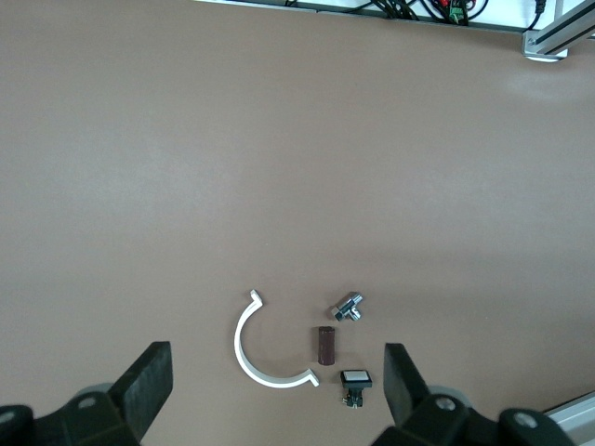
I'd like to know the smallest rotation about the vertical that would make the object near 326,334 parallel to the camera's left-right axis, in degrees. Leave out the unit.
89
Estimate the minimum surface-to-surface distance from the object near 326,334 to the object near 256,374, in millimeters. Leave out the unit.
20
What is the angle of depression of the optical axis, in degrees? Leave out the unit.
86
